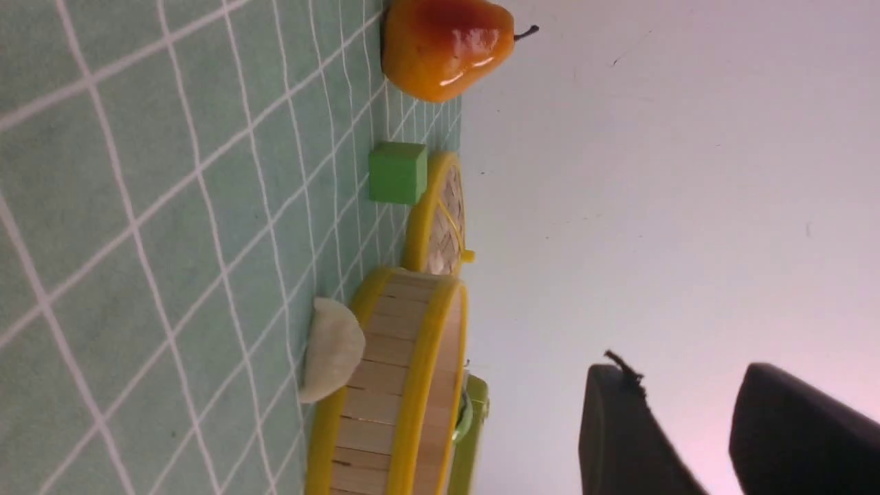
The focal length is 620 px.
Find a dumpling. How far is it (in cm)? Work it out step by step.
Location: (332, 349)
Edge pixels: (306, 349), (361, 358)
Apparent span = √((361 - 306)² + (358 - 349)²) = 56 px
True span ≈ 3.3 cm
Depth = focal length × true span / apparent span = 620 × 3.3 / 56 = 36.5 cm
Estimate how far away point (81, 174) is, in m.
0.176
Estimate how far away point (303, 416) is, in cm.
38.7
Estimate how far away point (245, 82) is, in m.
0.265
